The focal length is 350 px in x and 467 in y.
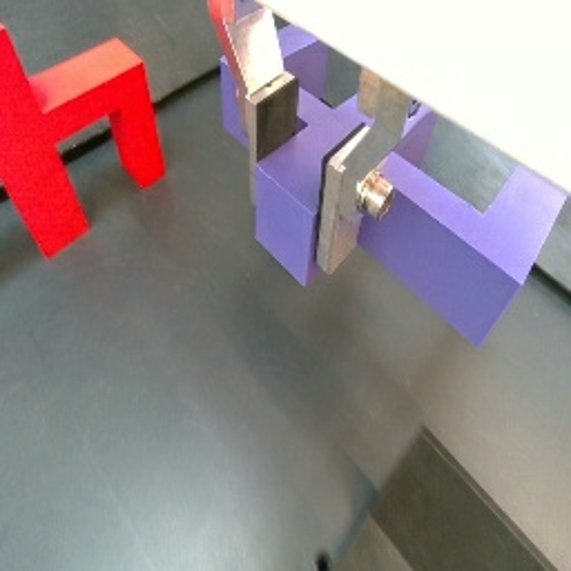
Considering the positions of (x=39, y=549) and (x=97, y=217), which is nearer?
(x=39, y=549)

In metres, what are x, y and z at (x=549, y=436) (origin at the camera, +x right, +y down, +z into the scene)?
(0.148, 0.061, 0.189)

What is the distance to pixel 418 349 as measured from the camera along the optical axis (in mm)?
209

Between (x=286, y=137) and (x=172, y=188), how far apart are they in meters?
0.135

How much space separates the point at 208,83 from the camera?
1.068ft

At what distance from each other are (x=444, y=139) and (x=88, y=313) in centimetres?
26.3

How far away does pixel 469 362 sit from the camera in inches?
8.14

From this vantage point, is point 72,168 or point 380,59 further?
point 72,168

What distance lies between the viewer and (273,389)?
0.633ft

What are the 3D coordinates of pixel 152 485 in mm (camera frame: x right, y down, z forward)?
(-61, 71, 168)

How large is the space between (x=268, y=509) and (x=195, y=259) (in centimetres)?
12.5

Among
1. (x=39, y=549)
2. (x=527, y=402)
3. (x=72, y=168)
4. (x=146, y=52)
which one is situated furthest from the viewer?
(x=146, y=52)

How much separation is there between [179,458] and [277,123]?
0.421 feet

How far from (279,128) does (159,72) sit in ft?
0.660

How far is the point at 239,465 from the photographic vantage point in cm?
17.4

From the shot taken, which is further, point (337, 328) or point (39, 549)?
point (337, 328)

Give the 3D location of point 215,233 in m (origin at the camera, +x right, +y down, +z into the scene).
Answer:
(-0.044, -0.029, 0.242)

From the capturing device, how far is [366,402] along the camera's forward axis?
192 millimetres

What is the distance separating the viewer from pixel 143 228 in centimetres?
24.1

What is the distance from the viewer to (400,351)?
20.8 cm

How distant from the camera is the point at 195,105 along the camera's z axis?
30.9cm

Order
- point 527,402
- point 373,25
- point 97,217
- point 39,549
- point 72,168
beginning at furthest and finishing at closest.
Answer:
1. point 72,168
2. point 97,217
3. point 527,402
4. point 39,549
5. point 373,25

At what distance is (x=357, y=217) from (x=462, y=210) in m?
0.041
